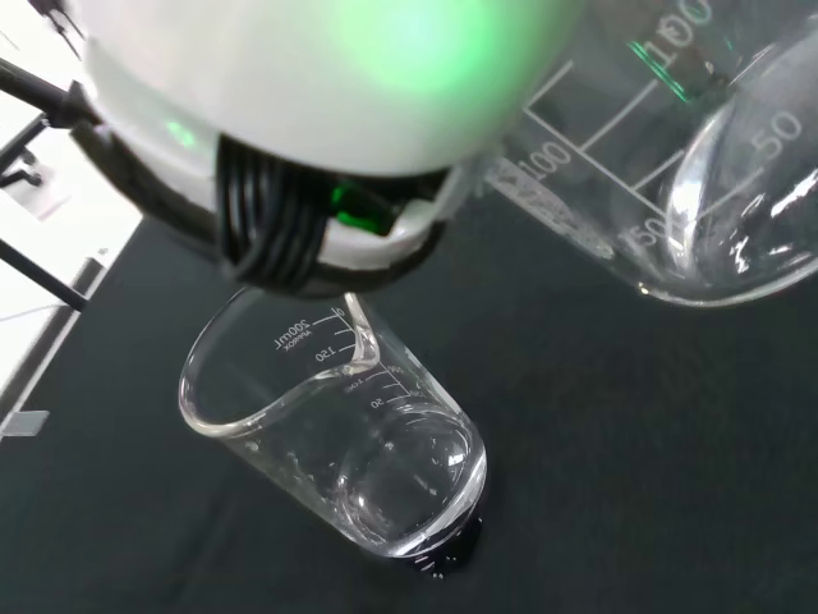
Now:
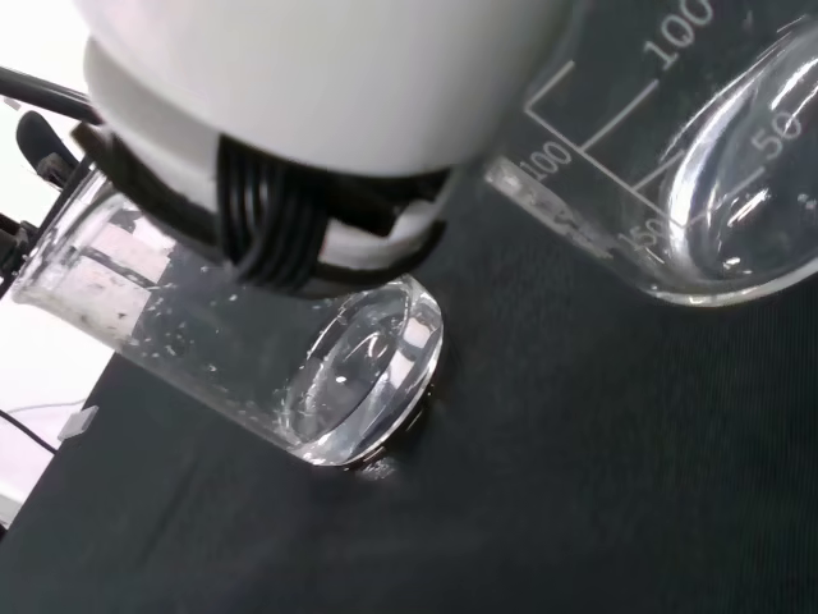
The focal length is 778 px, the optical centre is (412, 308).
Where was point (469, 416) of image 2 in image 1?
[515, 548]
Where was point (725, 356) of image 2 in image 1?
[725, 556]
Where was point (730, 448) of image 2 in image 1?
out of view
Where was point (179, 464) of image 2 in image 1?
[191, 515]
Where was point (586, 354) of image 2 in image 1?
[615, 523]
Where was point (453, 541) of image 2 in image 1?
out of view
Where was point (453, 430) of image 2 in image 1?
[500, 557]
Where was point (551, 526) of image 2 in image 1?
out of view
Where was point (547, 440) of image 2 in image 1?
[588, 588]
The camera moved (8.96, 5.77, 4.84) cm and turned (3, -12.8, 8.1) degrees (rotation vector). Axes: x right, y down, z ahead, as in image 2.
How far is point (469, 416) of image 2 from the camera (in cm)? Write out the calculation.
In image 1: (515, 548)
Lens distortion: small
Without the rotation = (515, 548) rotated by (-3, 12.8, -8.1) degrees = (743, 579)
Shift in x = 743 - 469 = 274 px
Pixels from centre = 743 - 412 = 331 px
Depth = (focal length * move right - pixels from centre * move ahead) / shift = (778 * 8.96 - 331 * 4.84) / 274 = (6970.88 - 1602.04) / 274 = 5368.84 / 274 = 19.6 cm
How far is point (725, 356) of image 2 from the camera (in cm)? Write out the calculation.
In image 1: (725, 556)
Lens distortion: small
Without the rotation = (725, 556) rotated by (-3, 12.8, -8.1) degrees = (1001, 571)
Shift in x = 1001 - 725 = 276 px
Pixels from centre = 1001 - 412 = 589 px
Depth = (focal length * move right - pixels from centre * move ahead) / shift = (778 * 8.96 - 589 * 4.84) / 276 = (6970.88 - 2850.76) / 276 = 4120.12 / 276 = 14.9 cm
